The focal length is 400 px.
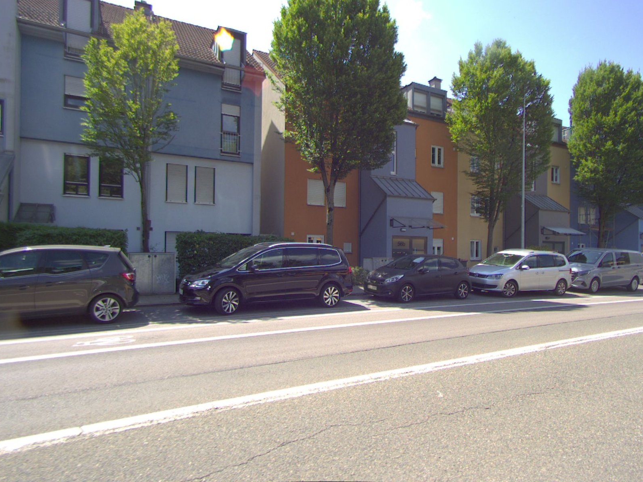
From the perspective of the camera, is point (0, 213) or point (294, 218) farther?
point (294, 218)

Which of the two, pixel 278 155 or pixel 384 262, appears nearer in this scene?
pixel 384 262

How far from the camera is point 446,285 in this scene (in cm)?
1321

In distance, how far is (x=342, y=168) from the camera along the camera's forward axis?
1653 centimetres

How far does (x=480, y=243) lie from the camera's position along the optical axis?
82.8 ft

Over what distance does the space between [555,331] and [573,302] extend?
5671 mm

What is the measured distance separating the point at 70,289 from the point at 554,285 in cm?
1629

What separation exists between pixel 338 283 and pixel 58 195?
1104 cm

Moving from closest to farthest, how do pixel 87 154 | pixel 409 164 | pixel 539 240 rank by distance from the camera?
pixel 87 154
pixel 409 164
pixel 539 240

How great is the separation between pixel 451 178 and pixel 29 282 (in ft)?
71.5

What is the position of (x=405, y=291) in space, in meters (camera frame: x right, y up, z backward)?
(2.68, -1.54, -12.48)

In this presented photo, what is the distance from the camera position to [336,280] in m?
11.4

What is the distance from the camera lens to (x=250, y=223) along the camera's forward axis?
58.0 feet

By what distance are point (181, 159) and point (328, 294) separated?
9381 mm

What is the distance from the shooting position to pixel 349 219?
2101cm

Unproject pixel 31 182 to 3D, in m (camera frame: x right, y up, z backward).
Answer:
(-10.36, 2.01, -14.45)

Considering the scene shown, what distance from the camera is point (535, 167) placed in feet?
69.7

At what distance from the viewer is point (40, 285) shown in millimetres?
7965

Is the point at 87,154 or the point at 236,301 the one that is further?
the point at 87,154

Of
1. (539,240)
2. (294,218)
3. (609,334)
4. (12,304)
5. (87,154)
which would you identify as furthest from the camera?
(539,240)

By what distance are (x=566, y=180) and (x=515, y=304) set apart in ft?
76.1

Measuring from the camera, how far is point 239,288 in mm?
9938

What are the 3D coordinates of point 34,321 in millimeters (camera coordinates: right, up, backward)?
(-5964, -1611, -8386)
